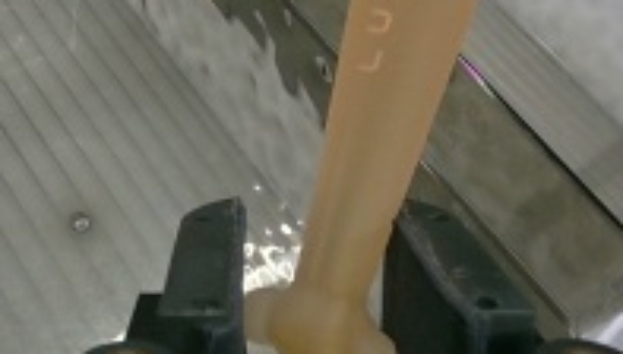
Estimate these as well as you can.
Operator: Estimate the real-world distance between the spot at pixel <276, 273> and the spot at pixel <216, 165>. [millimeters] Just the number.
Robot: 50
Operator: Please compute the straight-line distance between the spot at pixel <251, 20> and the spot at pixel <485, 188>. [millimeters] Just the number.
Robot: 103
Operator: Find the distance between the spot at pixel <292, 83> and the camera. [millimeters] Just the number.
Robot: 241
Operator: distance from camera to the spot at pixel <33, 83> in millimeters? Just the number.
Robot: 267
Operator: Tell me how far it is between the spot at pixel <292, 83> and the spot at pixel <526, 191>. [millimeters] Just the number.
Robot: 89
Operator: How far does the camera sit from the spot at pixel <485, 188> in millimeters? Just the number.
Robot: 254
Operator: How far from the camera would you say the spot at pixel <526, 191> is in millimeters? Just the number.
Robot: 242
